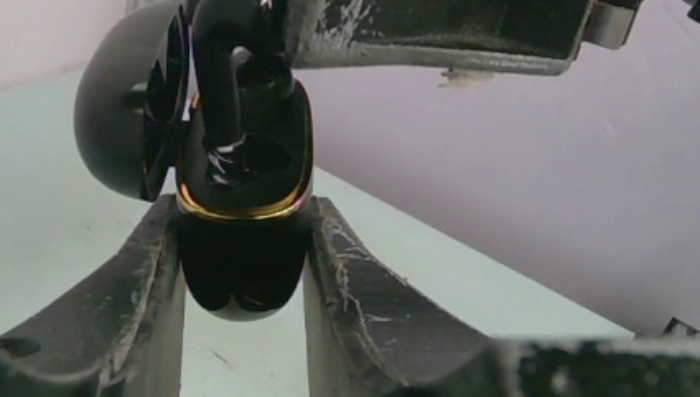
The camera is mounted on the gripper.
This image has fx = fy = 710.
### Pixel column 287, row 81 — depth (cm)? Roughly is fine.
~11 cm

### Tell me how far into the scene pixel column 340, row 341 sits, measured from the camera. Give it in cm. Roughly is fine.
~8 cm

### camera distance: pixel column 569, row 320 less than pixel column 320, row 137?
yes

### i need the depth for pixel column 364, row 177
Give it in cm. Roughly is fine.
~86 cm

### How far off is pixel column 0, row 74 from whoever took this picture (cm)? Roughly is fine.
~77 cm

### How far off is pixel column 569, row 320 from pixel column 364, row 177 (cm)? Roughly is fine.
~28 cm

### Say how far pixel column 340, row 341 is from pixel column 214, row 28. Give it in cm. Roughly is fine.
~5 cm

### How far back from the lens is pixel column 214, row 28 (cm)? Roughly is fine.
~10 cm

